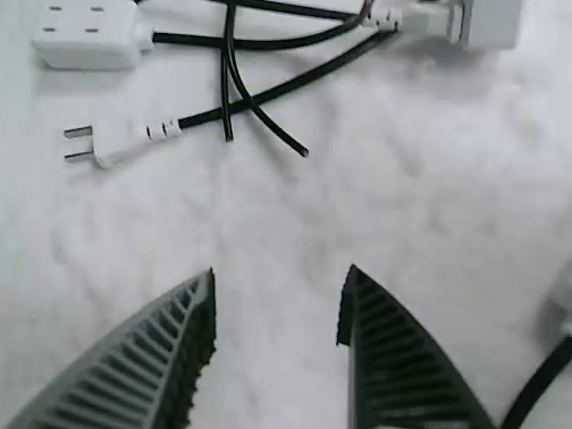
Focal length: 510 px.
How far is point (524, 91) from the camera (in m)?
0.200
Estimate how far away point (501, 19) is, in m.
0.185
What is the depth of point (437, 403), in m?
0.085
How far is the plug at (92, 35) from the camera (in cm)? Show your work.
Actual span ≈ 5.4 cm
Edge pixels: (33, 35), (151, 35)
Apparent span = 151 - 33 = 118 px
Distance = focal length * actual span / apparent span = 510 * 5.4 / 118 = 23.3 cm
